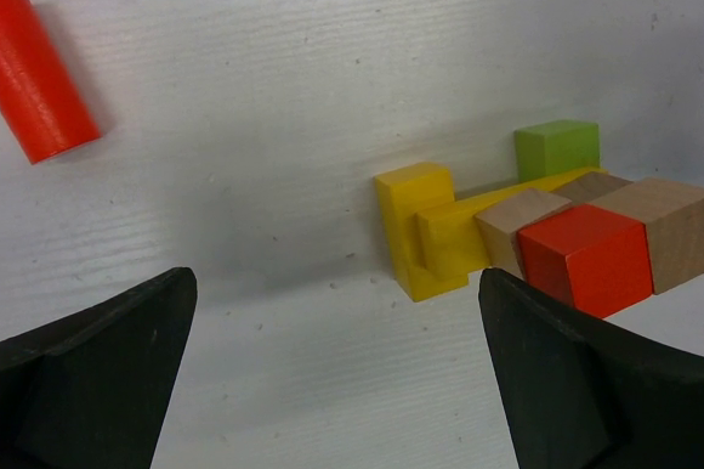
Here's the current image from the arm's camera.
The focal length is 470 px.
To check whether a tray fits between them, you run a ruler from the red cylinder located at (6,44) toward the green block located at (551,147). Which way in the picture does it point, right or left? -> right
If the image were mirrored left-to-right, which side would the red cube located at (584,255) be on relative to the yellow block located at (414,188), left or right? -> left
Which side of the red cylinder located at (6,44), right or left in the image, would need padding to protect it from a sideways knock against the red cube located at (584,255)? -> right
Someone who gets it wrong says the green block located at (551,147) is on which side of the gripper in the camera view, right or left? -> left
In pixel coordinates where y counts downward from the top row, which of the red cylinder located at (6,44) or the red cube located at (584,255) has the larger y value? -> the red cube
